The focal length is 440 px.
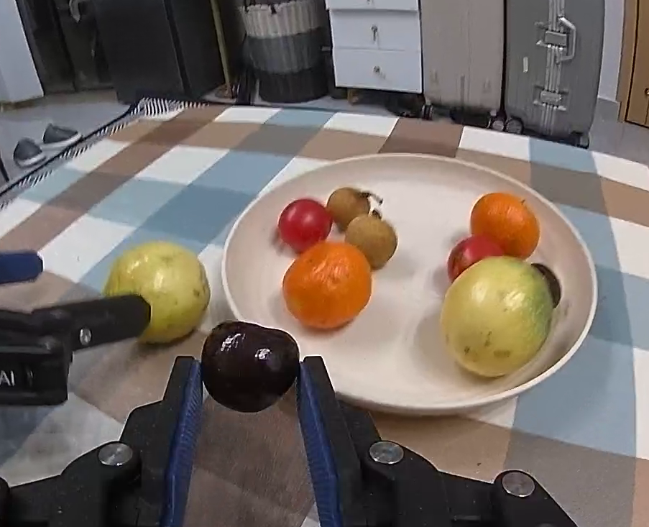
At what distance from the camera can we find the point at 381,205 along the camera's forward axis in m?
0.293

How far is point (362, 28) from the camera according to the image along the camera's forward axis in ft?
4.791

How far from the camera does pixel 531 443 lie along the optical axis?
0.161 m

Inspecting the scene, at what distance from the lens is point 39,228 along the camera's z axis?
31.2 cm

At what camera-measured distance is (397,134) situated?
39.5cm

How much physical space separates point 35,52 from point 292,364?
10.081 feet

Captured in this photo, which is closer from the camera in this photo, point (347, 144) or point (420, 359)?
point (420, 359)

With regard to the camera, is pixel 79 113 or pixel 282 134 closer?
pixel 282 134

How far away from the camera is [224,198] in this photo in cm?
32.3

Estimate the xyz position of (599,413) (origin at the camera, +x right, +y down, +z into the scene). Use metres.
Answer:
(0.130, 0.067, 0.166)

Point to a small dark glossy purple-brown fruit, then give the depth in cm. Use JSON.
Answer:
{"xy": [249, 366], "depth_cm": 11.7}

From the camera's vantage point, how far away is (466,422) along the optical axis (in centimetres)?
17.2

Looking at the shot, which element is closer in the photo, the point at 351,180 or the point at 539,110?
the point at 351,180

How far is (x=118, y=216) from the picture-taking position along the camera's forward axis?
31.6 centimetres

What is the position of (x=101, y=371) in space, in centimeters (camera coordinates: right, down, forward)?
(-11.2, 5.6, 19.9)

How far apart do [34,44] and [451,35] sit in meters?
2.475

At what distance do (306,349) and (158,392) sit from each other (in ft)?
0.239
